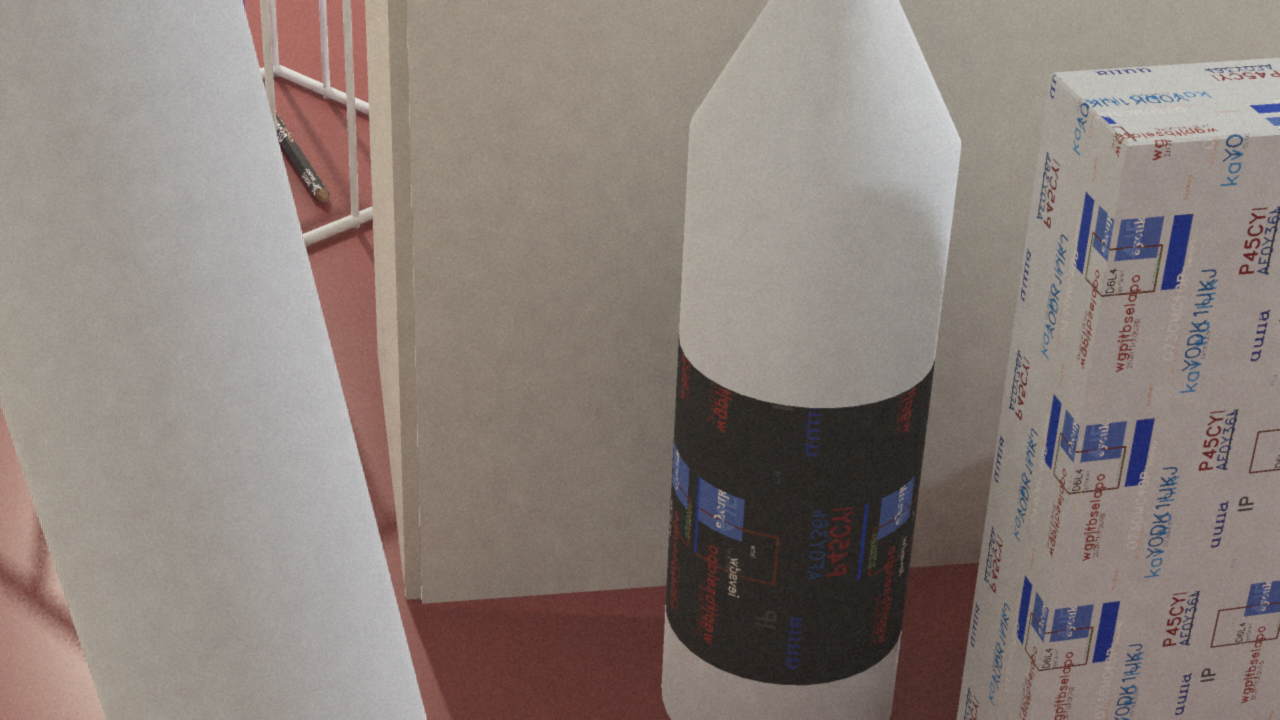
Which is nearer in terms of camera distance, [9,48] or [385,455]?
[9,48]

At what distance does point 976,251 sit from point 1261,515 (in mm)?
183

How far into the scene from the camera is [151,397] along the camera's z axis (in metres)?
0.369

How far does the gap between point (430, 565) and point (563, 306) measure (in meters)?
0.126

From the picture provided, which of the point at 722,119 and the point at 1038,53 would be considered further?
the point at 1038,53

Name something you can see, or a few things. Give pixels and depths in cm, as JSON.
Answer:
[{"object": "pencil", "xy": [301, 162], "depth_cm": 115.7}]

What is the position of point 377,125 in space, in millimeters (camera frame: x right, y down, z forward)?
(-108, -97, 839)

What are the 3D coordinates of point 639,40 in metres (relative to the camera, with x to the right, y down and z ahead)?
(0.000, -0.112, 0.713)

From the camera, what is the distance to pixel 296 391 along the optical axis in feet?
1.266

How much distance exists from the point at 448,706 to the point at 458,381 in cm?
12.2

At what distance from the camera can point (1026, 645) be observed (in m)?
0.652

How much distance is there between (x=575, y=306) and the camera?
2.502ft

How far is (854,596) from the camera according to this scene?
70.7cm

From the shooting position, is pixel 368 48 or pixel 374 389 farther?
pixel 374 389

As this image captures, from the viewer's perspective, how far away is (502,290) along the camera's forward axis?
0.754m

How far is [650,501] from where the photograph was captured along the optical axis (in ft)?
2.668

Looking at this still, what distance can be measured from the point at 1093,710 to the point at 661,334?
0.716 ft

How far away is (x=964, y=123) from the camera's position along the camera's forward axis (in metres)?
0.751
